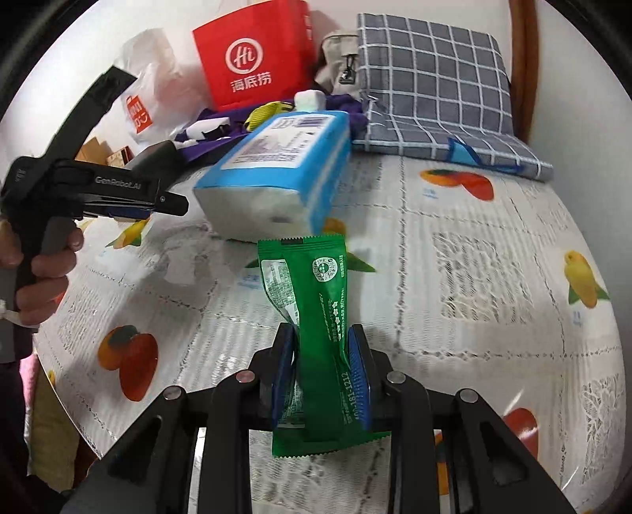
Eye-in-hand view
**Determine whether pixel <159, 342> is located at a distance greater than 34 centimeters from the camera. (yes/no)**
No

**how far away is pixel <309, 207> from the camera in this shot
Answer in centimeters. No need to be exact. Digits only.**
15

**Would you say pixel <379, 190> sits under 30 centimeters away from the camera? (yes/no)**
Yes

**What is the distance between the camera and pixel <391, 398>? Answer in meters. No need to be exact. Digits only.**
0.07

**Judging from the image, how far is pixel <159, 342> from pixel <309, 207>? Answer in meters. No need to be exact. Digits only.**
0.14

